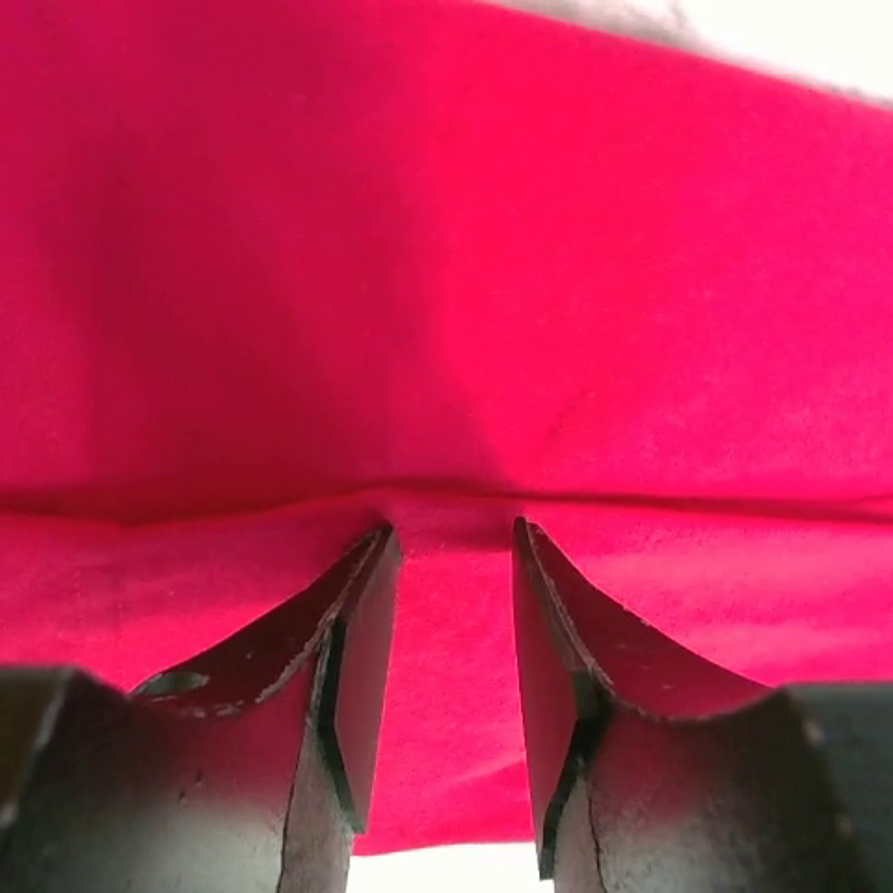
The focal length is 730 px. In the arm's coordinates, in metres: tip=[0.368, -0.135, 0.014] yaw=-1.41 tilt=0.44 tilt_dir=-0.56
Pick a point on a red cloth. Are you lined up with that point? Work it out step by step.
Red cloth: at (278, 274)
Where the gripper would land: (446, 540)
Offset right in the picture ~ -0.026 m
Offset up in the picture ~ 0.059 m
Picture right, in the arm's axes = (cos(yaw), sin(yaw)) = (cos(-1.41), sin(-1.41)) = (0.160, -0.987)
Picture up, in the arm's axes = (-sin(yaw), cos(yaw)) = (0.987, 0.160)
Move = offset right * picture right + offset up * picture up = -0.026 * (0.160, -0.987) + 0.059 * (0.987, 0.160) = (0.054, 0.035) m
Target = tip + move = (0.368, -0.135) + (0.054, 0.035) = (0.422, -0.100) m
Length of the move = sqrt(0.054**2 + 0.035**2) = 0.064 m
Lined up (within 0.02 m)? 0.064 >= 0.02, so no
